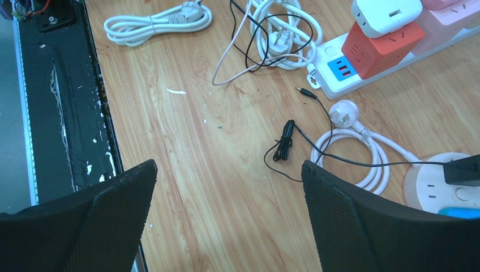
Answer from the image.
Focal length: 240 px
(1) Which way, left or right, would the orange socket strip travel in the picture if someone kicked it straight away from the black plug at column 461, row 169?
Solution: left
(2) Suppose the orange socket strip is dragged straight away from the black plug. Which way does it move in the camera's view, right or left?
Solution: left
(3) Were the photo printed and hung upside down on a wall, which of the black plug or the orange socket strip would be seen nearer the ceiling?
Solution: the black plug
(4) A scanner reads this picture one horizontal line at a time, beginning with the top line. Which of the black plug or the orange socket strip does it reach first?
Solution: the orange socket strip
